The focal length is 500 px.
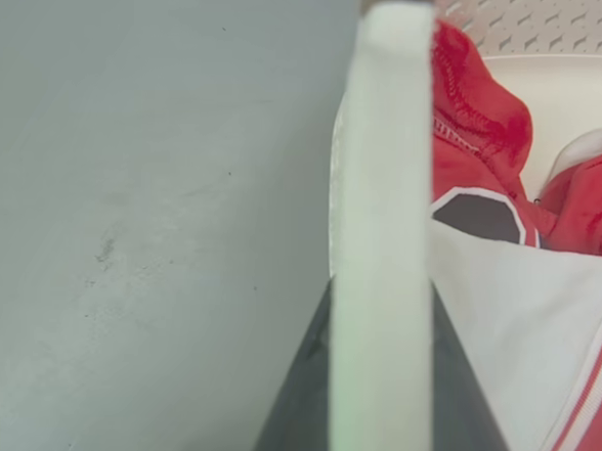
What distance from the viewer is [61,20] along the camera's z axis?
1.457ft

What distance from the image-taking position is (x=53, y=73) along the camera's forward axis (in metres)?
0.443

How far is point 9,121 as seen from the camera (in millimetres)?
444

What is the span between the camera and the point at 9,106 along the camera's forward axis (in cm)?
44.4
